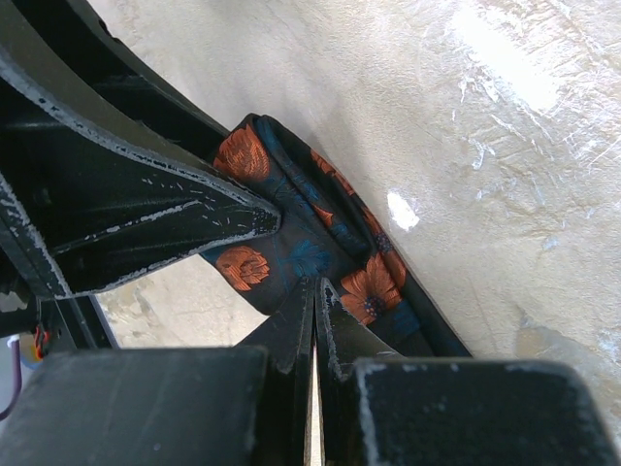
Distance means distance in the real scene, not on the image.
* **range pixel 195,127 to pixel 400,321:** 4.5 inches
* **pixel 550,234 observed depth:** 5.5 inches
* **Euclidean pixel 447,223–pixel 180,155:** 4.2 inches
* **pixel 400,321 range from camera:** 6.4 inches
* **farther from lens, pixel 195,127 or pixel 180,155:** Pixel 195,127
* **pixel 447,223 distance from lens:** 6.2 inches
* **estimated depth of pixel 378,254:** 6.5 inches
